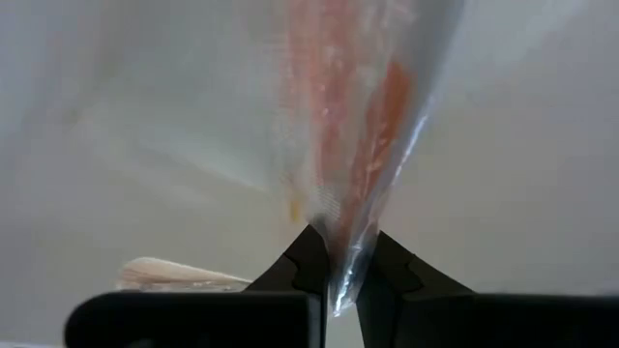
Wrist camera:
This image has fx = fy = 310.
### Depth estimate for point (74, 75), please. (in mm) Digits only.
116

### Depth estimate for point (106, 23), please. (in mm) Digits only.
103

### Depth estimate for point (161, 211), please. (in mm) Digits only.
180

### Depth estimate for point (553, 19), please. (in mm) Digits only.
106

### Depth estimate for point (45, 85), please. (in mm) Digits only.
118

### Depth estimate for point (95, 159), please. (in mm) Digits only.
148

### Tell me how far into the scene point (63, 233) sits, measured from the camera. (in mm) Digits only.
195

